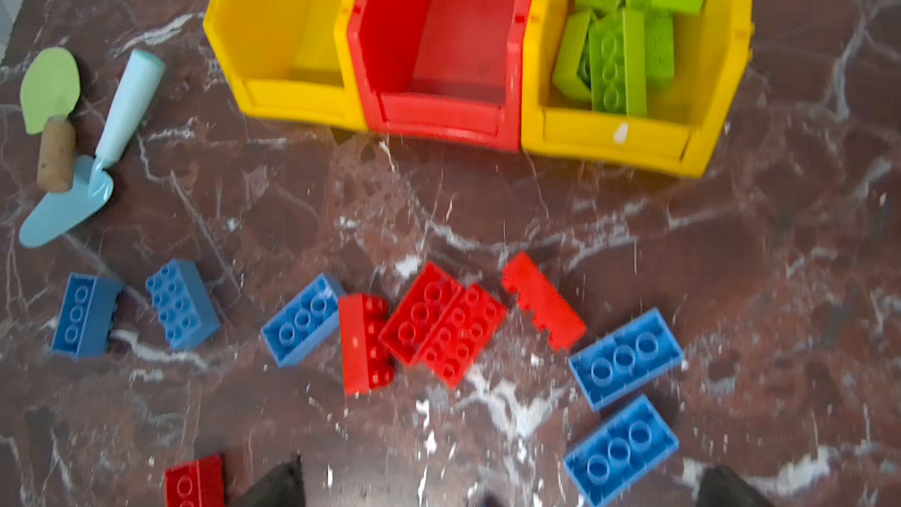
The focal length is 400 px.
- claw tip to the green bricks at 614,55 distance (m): 0.26
